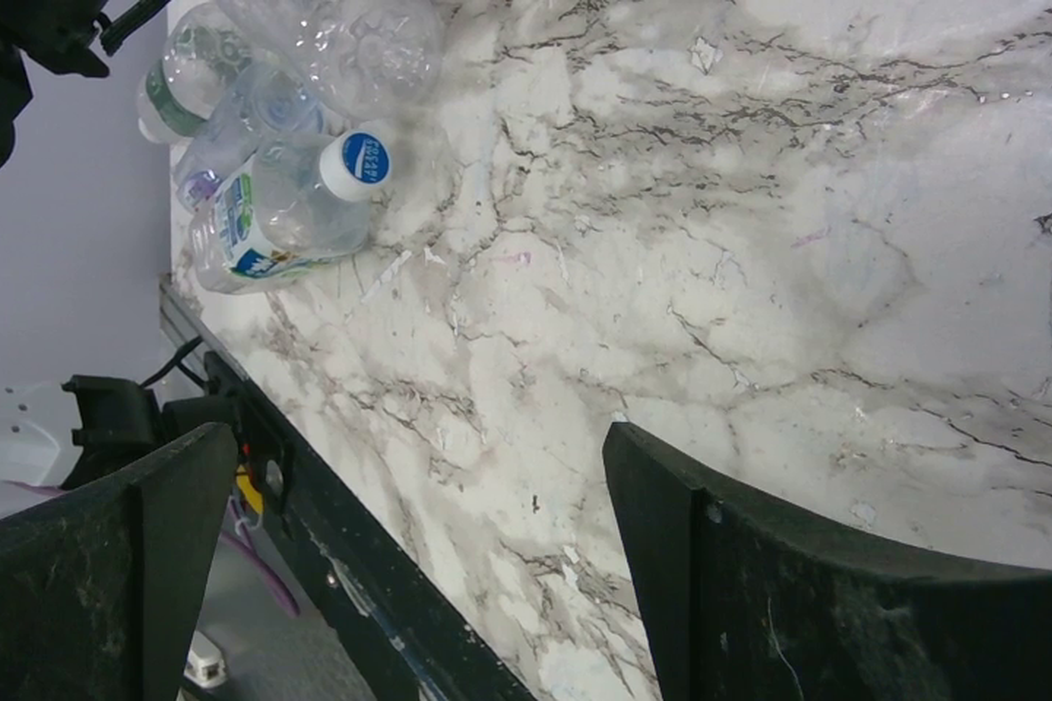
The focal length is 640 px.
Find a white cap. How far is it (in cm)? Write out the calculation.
Location: (355, 164)
Edges: (330, 190), (380, 140)
Size in the image = sqrt((380 - 330)^2 + (190 - 140)^2) = 71 px
Real size ≈ 3.3 cm
Depth = focal length * real size / size in the image = 640 * 3.3 / 71 = 29.7 cm
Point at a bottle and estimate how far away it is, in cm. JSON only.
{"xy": [205, 59], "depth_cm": 41.3}
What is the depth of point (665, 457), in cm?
11.6
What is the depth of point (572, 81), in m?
0.235
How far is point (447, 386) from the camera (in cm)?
32.1
